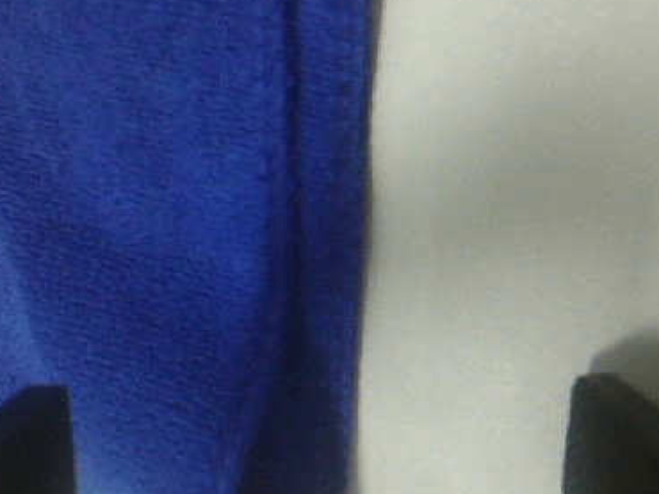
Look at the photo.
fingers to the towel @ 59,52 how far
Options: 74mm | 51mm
74mm
